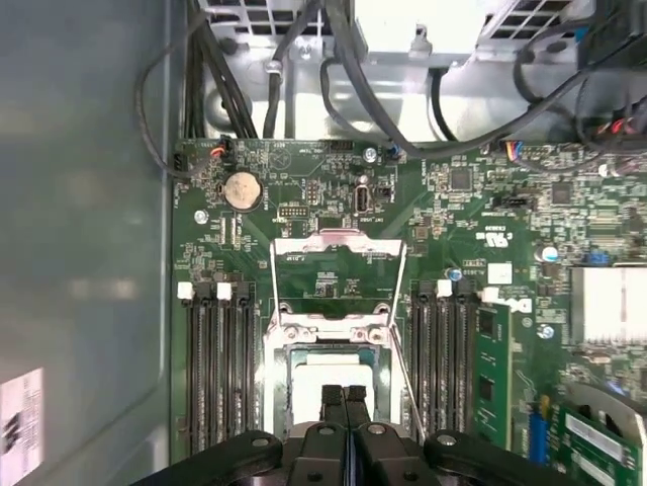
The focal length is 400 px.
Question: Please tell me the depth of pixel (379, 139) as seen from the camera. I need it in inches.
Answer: Looks like 8.9 in.

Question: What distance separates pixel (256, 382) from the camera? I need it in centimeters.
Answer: Around 22.1 cm.

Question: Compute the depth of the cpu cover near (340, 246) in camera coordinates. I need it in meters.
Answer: Approximately 0.224 m.

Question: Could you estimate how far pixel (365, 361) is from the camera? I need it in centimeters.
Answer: Its depth is about 21.8 cm.

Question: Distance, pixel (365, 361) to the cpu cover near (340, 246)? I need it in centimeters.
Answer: Around 6.4 cm, point to point.

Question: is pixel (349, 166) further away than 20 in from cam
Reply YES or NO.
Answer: NO

